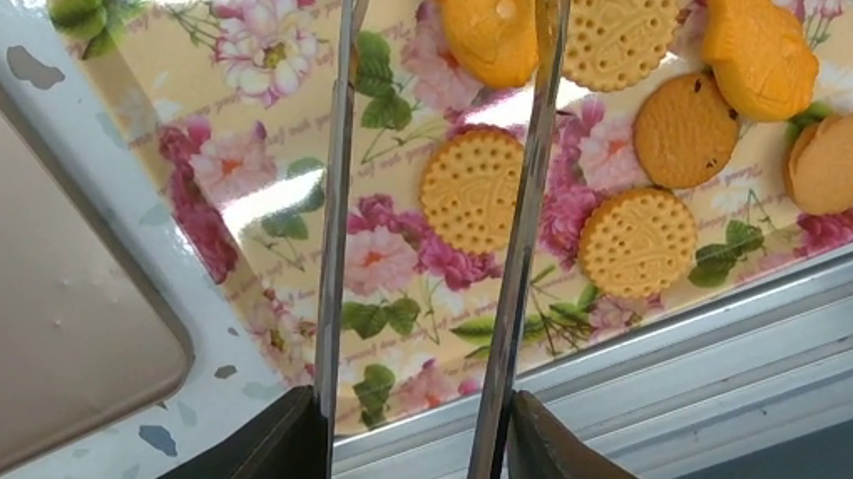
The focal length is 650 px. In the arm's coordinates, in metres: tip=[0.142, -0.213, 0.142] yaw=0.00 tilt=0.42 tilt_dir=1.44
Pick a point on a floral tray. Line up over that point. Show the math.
Floral tray: pixel (387, 263)
Where the gripper would land: (405, 224)
Error right in the picture ≈ -0.008 m
Error up in the picture ≈ -0.017 m
Picture right, in the arm's axes = (cos(yaw), sin(yaw)) = (cos(0.00), sin(0.00)) = (1.000, 0.000)
Picture up, in the arm's axes = (-sin(yaw), cos(yaw)) = (0.000, 1.000)
Move = error right · picture right + error up · picture up = -0.008 · (1.000, 0.000) + (-0.017) · (0.000, 1.000) = (-0.008, -0.017) m
Target = tip + move = (0.142, -0.213) + (-0.008, -0.017) = (0.134, -0.230) m
Length of the move = √((-0.008)² + (-0.017)²) = 0.019 m
Lined up before the move (within 0.02 m)? 0.019 < 0.02, so yes
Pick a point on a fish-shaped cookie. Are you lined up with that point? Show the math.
Fish-shaped cookie: pixel (482, 5)
Where the gripper would land: (405, 224)
Error right in the picture ≈ 0.027 m
Error up in the picture ≈ 0.082 m
Picture right, in the arm's axes = (cos(yaw), sin(yaw)) = (cos(0.00), sin(0.00)) = (1.000, 0.000)
Picture up, in the arm's axes = (-sin(yaw), cos(yaw)) = (0.000, 1.000)
Move = error right · picture right + error up · picture up = 0.027 · (1.000, 0.000) + 0.082 · (0.000, 1.000) = (0.027, 0.082) m
Target = tip + move = (0.142, -0.213) + (0.027, 0.082) = (0.169, -0.131) m
Length of the move = √(0.027² + 0.082²) = 0.086 m
Lined up (within 0.02 m)? 0.086 ≥ 0.02, so no
